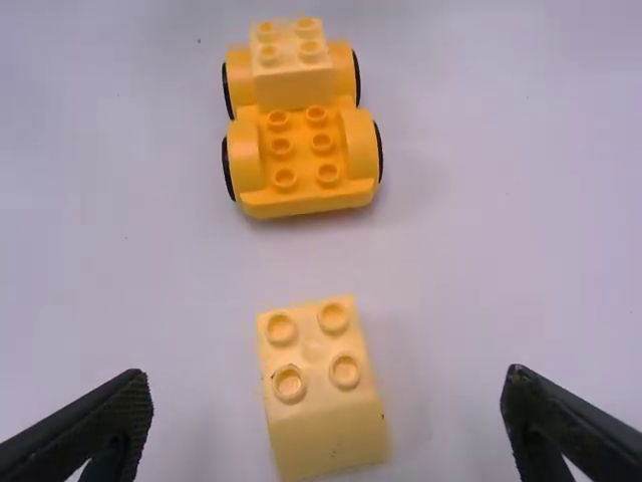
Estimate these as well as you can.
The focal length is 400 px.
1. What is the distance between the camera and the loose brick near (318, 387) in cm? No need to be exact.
11 centimeters
